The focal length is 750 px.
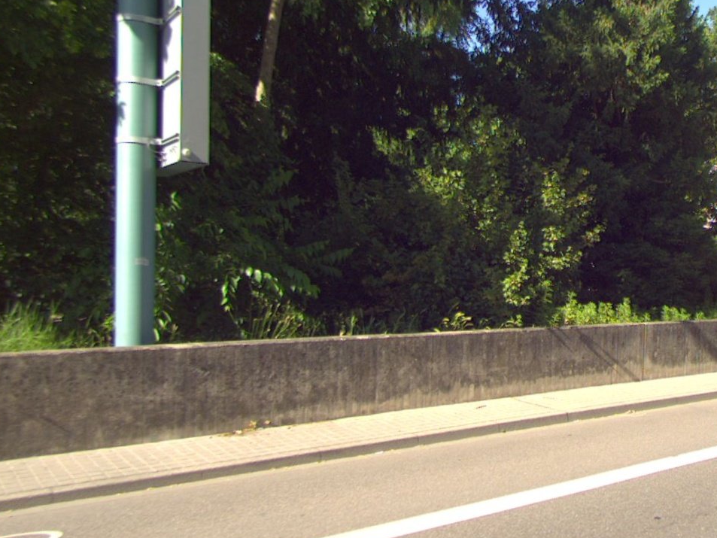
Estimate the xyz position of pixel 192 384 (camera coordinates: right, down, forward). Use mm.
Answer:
(-1420, 977, 6898)

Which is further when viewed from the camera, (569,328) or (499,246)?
(499,246)

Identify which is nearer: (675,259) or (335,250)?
(335,250)

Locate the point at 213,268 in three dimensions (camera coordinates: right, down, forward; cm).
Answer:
(-155, -1, 861)

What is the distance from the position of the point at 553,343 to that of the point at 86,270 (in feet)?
17.9

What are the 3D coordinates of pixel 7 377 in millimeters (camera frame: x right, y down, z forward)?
(-2625, 798, 6245)

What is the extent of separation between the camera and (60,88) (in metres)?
10.2

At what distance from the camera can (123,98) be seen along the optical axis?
7.12 m

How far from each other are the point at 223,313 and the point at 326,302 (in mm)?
1805

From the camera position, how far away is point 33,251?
1019 centimetres

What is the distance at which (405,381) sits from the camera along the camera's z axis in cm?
804

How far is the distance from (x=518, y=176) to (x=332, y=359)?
542 centimetres

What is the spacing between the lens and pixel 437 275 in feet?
30.9

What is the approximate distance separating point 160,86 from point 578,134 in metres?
7.03

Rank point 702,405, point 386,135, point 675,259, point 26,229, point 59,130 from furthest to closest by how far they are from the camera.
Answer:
point 386,135, point 675,259, point 59,130, point 26,229, point 702,405

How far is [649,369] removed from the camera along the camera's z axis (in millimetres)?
10107

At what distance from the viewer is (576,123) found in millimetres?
12297

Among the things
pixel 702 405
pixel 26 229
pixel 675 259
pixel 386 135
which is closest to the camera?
pixel 702 405

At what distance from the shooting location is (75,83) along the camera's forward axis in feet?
32.8

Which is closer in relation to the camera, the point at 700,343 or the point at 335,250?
the point at 335,250

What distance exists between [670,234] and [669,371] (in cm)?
325

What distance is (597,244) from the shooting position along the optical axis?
12.2 metres

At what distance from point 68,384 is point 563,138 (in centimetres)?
788
